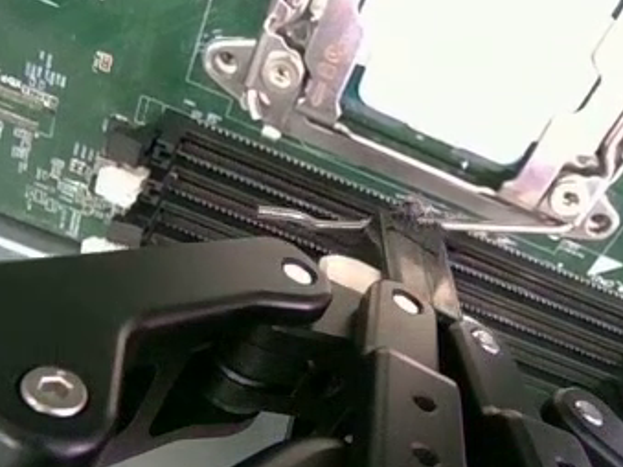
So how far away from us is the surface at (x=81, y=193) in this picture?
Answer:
Its depth is about 7.3 inches.
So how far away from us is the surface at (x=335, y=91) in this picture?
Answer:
Its depth is about 6.1 inches.
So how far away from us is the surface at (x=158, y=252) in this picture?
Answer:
Its depth is about 4.0 inches.
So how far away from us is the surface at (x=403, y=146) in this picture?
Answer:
Its depth is about 6.5 inches.
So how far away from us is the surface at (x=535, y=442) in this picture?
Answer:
Its depth is about 3.6 inches.
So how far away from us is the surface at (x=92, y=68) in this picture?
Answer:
Its depth is about 6.6 inches.
